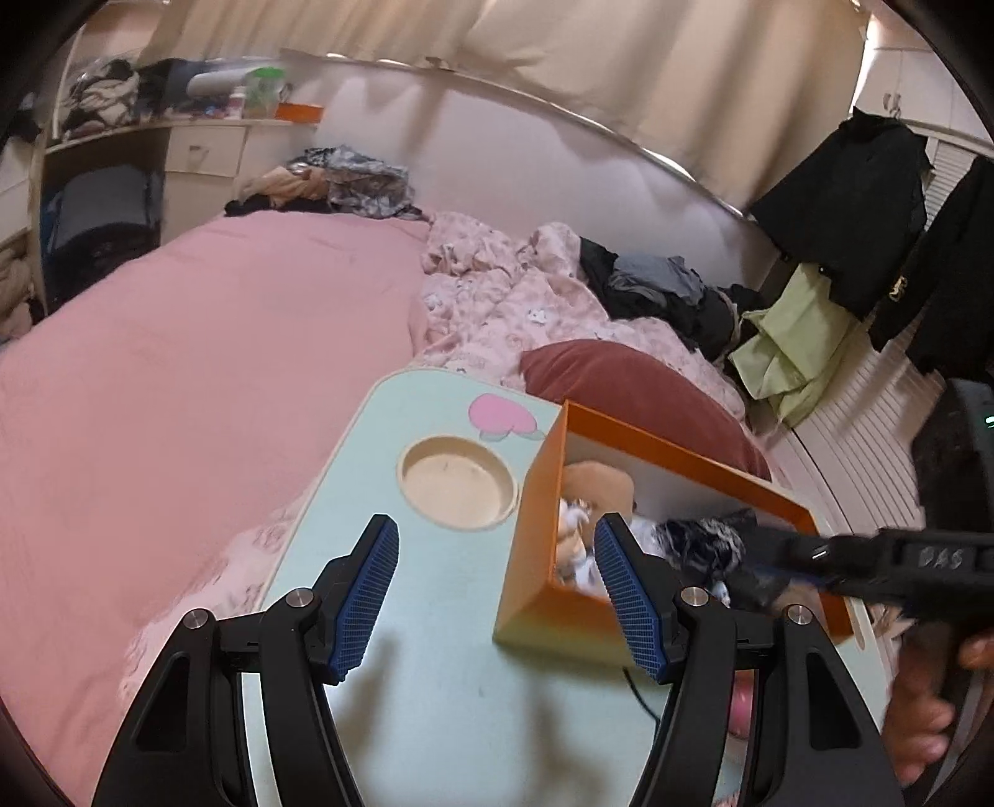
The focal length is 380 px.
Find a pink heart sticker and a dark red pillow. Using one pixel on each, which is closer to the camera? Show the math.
Pink heart sticker: at (500, 416), depth: about 31.0 cm
Dark red pillow: at (622, 385), depth: about 38.2 cm
Depths: 31.0 < 38.2
Closer: pink heart sticker
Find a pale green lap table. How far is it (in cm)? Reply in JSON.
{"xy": [435, 683], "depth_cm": 14.4}
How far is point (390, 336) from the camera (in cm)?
63.8
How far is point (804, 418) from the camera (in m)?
0.916
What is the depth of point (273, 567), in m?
0.158
